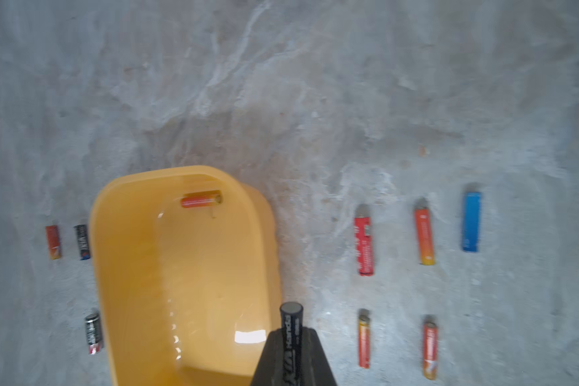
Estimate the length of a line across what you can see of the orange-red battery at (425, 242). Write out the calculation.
True span ~ 4.4 cm
Endpoints: (421, 208), (428, 265)
Span in pixels = sqrt((428 - 421)**2 + (265 - 208)**2) = 57 px
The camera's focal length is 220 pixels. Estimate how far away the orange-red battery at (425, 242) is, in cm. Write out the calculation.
Depth = focal length * true span / span in pixels = 220 * 4.4 / 57 = 17.0 cm
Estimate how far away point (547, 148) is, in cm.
16.3
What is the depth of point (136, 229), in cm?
23.1
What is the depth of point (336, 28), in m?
0.193
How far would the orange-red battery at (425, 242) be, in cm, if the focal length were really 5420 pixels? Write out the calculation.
Depth = focal length * true span / span in pixels = 5420 * 4.4 / 57 = 418.4 cm
